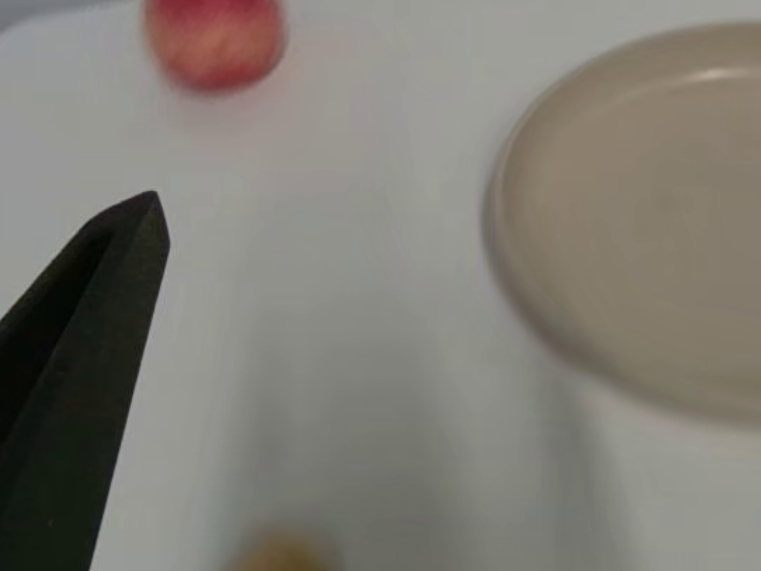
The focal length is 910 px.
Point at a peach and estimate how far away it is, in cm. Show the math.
Location: (216, 32)
Edges: (143, 14), (282, 14)
Apparent size = 282 − 143 = 139 px
Real size ≈ 7.0 cm
Distance = focal length × real size / apparent size = 910 × 7.0 / 139 = 45.8 cm
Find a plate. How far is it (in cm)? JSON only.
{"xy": [697, 152], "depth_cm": 40.1}
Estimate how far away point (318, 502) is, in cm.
31.7
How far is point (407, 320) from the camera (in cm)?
36.7
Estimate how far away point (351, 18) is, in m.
0.53
